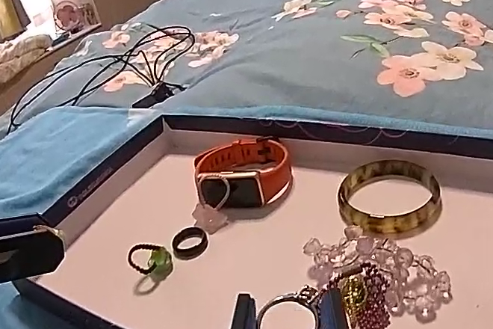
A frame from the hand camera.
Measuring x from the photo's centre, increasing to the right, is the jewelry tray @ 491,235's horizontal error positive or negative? Positive
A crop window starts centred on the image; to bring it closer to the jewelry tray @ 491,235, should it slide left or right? Right
